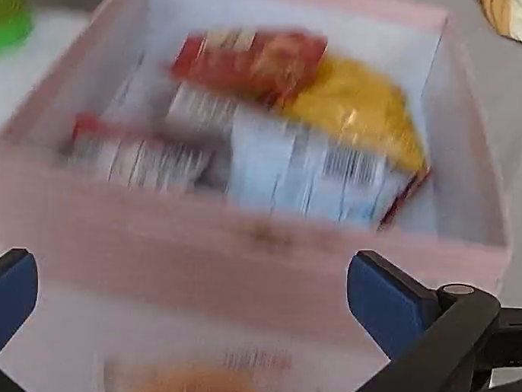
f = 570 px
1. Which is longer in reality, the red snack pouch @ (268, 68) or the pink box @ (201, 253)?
The pink box
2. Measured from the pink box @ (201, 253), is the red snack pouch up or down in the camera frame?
Up
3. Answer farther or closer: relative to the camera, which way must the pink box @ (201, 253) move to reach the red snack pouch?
Farther
